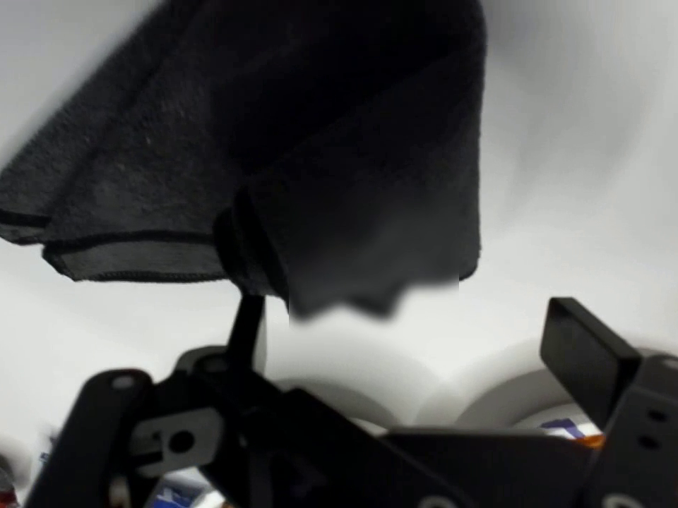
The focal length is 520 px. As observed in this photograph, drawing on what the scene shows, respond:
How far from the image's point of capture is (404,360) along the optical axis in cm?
27.7

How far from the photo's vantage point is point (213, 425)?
0.365 ft

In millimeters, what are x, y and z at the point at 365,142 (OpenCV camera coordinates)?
(9, -37, 172)

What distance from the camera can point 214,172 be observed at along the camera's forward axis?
0.21m

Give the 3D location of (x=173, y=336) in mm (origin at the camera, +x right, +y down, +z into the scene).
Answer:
(-88, 44, 268)

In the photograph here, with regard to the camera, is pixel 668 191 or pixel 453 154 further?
pixel 668 191

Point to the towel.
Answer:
(343,142)

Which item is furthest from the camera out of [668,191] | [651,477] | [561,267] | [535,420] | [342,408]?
[342,408]

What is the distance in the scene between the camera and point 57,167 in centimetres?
21.3

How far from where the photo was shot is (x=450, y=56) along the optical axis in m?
0.17

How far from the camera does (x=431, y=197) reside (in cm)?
17.9

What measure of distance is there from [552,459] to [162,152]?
17.5cm

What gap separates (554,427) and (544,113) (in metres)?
0.14

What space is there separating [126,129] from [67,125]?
0.03 metres

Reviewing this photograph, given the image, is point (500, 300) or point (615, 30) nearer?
point (615, 30)

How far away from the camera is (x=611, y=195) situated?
0.22 m

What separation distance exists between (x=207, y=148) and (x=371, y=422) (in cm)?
18.2

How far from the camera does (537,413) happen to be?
0.29m
